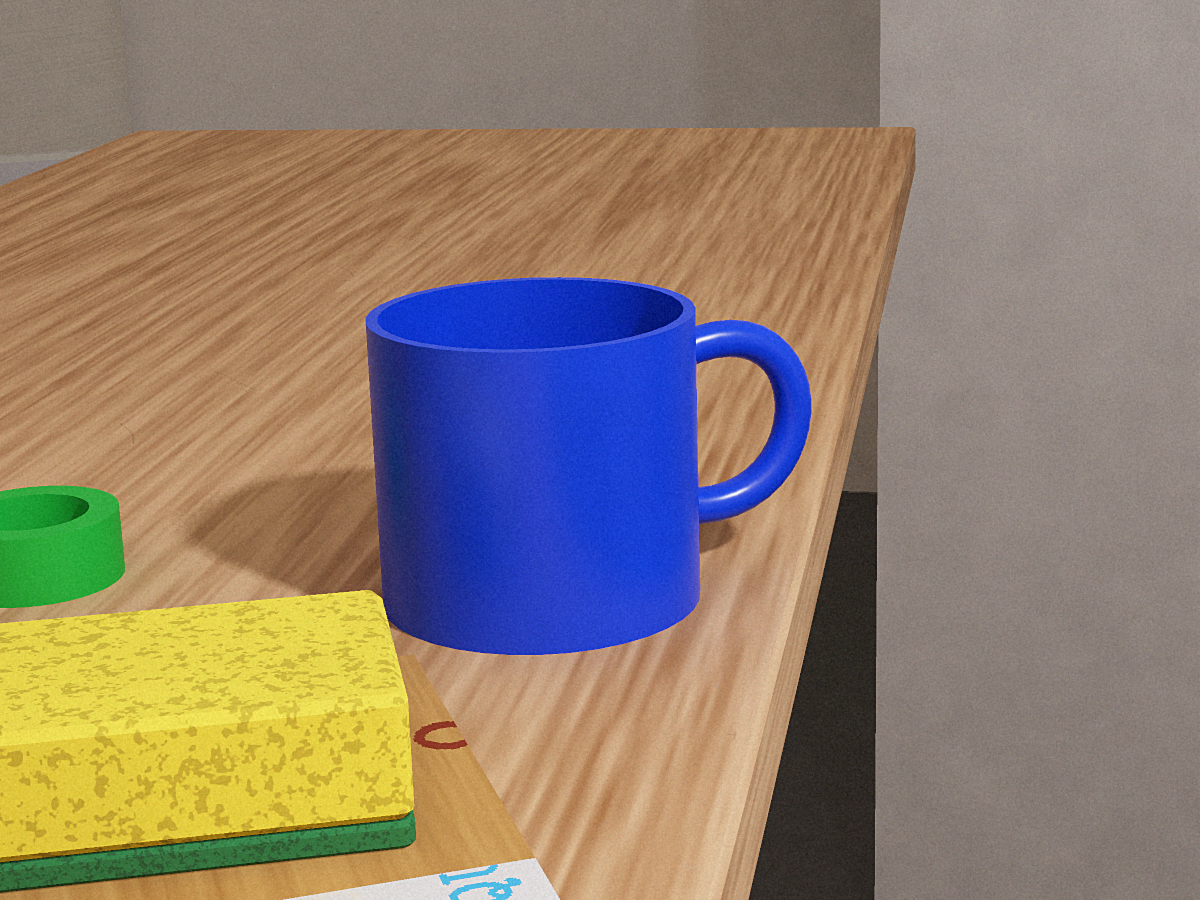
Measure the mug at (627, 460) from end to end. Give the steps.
Actual size ~ 11.8 cm
Edges: (375, 476), (802, 449)
Size in pixels = sqrt((802 - 375)**2 + (476 - 449)**2) = 428 px
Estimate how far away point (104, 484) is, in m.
0.69
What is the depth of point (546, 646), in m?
0.54
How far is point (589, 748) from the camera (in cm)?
48.5
